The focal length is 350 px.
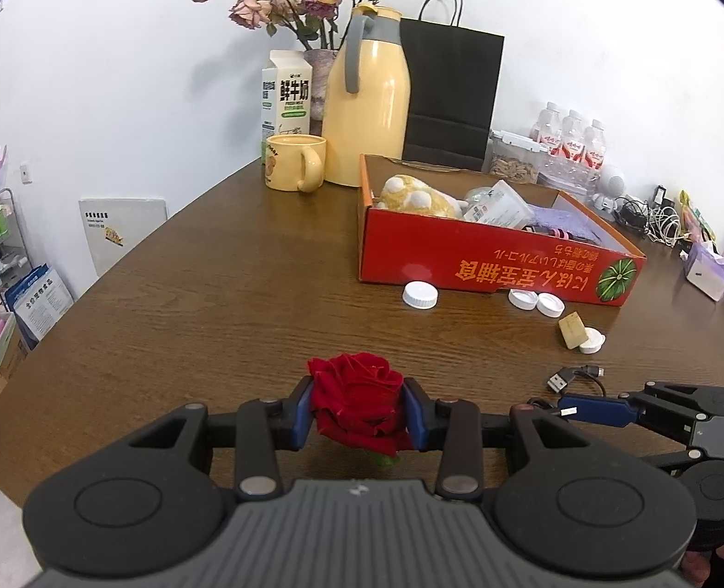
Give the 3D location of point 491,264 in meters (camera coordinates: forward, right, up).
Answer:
(0.296, 0.117, 0.027)

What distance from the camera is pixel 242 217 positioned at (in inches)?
16.33

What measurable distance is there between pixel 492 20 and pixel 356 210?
567mm

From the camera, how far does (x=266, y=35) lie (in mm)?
602

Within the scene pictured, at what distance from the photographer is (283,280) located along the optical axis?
0.307m

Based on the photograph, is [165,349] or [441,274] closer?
[165,349]

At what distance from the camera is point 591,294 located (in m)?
0.319

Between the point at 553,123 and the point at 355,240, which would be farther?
the point at 553,123

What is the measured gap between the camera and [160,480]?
0.172 ft

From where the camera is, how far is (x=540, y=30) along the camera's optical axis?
1.700 feet

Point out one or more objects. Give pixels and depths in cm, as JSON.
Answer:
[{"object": "red cardboard box", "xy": [492, 262], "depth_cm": 29.5}, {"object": "yellow mug", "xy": [296, 162], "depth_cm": 47.3}, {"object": "wooden table", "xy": [201, 292], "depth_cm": 27.8}]

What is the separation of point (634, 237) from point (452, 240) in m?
0.642

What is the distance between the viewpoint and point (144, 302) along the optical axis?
0.259 meters

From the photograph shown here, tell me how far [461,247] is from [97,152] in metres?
1.117

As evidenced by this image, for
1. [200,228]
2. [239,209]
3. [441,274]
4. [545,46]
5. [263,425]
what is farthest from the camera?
[545,46]

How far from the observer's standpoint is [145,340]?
0.223m

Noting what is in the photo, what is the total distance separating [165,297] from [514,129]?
29.81 inches

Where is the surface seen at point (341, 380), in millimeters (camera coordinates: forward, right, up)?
(133, -8, -34)
